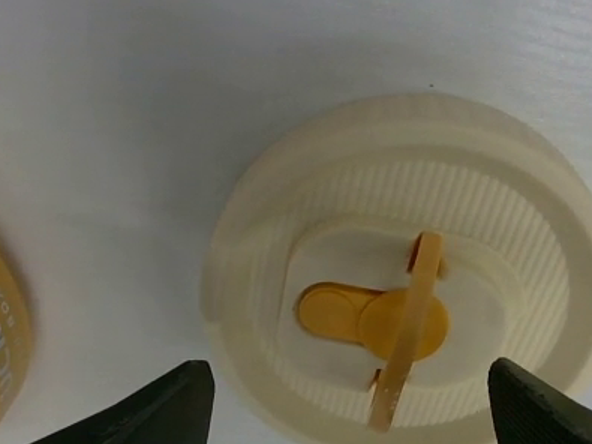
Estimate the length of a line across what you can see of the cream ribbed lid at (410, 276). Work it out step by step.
Actual size ≈ 11.2 cm
Edges: (238, 390), (573, 170)
Size in pixels = sqrt((573 - 238)^2 + (390 - 170)^2) = 401 px
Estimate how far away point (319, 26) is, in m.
0.136
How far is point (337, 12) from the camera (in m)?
0.135
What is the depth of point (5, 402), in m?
0.175
